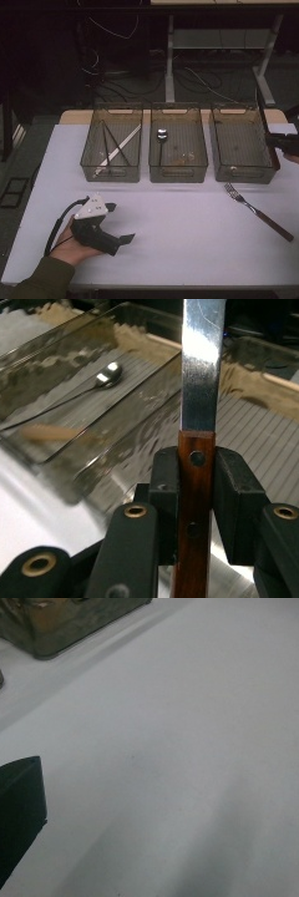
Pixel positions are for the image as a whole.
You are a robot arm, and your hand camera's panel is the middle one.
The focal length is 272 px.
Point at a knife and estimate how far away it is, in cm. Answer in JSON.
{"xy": [202, 393], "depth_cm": 9.0}
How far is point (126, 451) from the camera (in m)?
0.24
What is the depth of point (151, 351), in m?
0.42
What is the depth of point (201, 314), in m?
0.08
